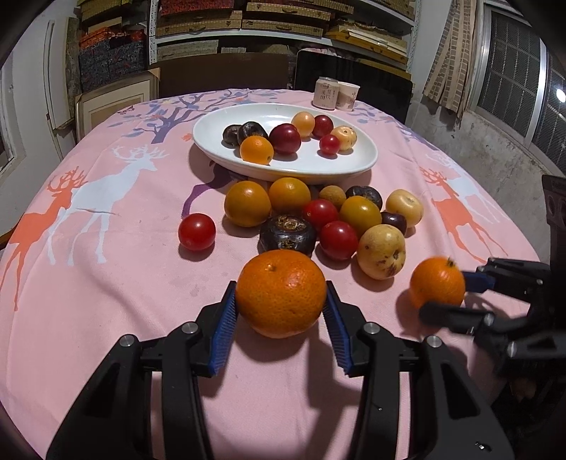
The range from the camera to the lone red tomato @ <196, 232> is 14.7 cm.
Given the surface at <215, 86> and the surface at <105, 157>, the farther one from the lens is the surface at <215, 86>.
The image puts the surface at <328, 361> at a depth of 11.2 cm.
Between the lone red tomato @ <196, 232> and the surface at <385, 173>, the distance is 27.0 cm.
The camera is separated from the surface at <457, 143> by 108.1 cm.
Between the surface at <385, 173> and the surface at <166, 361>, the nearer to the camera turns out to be the surface at <166, 361>.
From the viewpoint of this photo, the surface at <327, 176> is 19.8 cm away.
